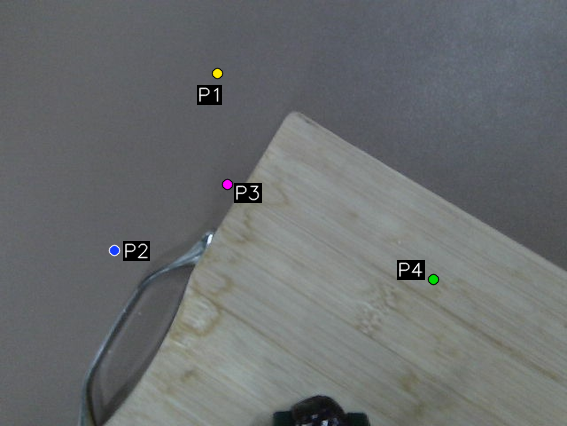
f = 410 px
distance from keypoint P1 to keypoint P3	5 centimeters
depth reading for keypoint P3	19 centimeters
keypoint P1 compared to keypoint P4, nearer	keypoint P4
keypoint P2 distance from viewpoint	19 centimeters
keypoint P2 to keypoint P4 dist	14 centimeters
